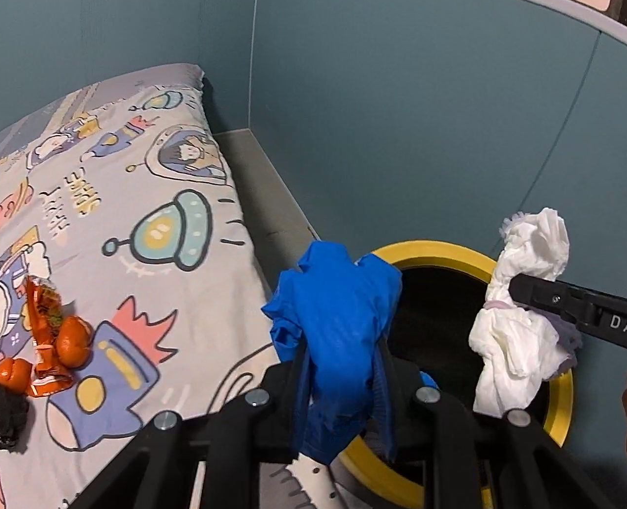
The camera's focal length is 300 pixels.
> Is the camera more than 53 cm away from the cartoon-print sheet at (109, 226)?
no
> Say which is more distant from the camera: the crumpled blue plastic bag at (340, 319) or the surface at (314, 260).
surface at (314, 260)
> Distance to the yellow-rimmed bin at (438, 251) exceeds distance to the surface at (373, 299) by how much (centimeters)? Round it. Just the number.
19
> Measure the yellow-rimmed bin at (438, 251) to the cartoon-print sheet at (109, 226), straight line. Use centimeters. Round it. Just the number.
45
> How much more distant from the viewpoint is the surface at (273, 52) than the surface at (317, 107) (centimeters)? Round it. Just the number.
21
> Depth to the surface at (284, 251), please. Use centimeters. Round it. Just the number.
102
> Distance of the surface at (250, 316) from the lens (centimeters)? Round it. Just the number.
32
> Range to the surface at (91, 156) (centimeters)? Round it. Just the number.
51
